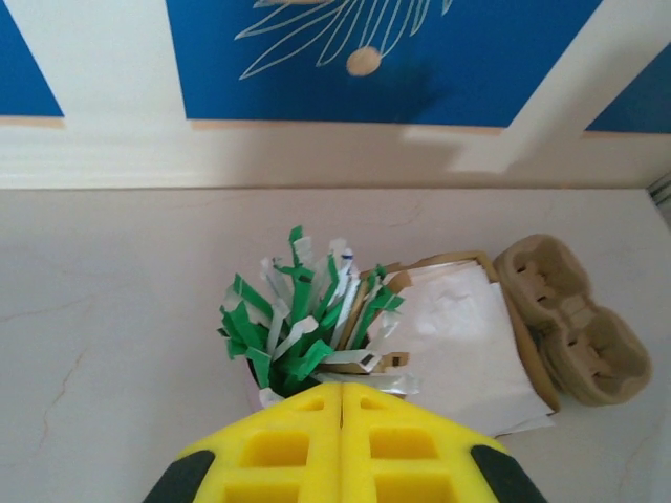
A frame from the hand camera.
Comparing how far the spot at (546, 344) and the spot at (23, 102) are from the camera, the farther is the spot at (546, 344).
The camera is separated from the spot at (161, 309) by 487 mm.
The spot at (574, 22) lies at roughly 427 mm from the camera.
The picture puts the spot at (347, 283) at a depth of 314 mm.
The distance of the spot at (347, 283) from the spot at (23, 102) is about 384 mm.
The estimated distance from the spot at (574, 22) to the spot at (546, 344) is 361 mm.
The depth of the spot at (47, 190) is 531 mm.
